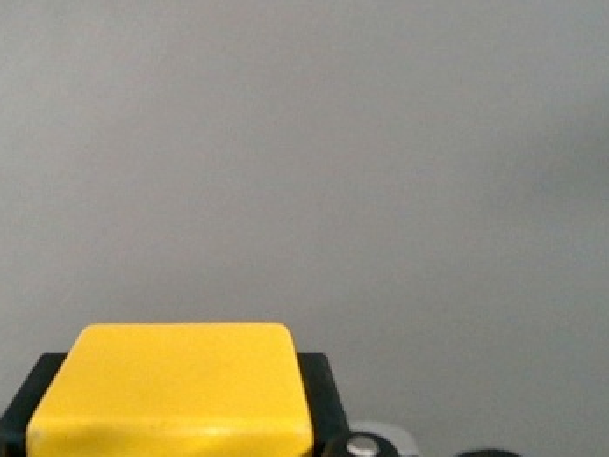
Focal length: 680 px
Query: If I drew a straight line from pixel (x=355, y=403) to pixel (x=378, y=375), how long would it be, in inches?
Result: 1.1 inches.
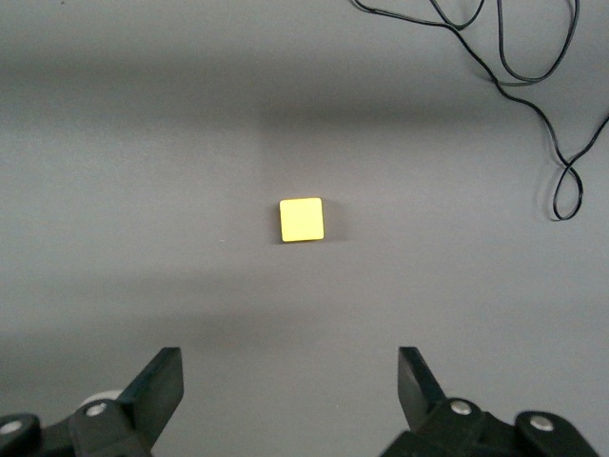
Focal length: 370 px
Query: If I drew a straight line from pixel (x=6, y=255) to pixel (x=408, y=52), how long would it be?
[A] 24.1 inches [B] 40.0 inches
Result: A
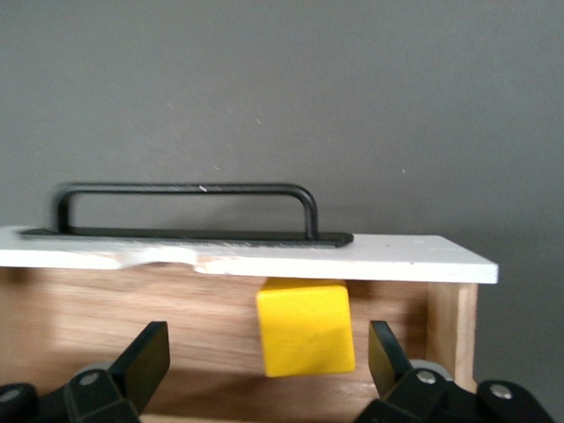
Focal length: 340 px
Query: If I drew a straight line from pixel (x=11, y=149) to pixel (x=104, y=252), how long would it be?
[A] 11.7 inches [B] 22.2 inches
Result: A
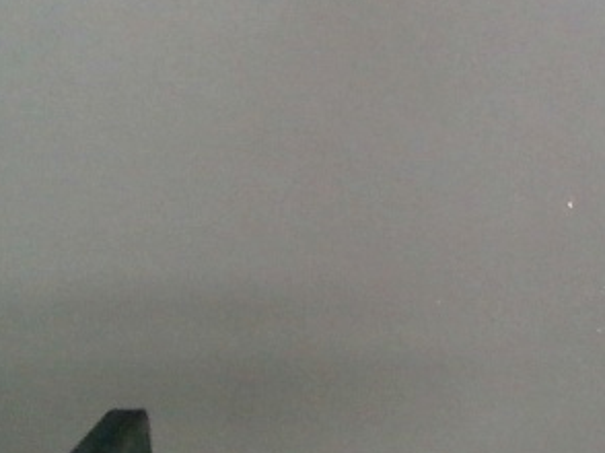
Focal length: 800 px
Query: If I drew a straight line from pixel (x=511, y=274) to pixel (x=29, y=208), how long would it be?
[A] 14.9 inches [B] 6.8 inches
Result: A
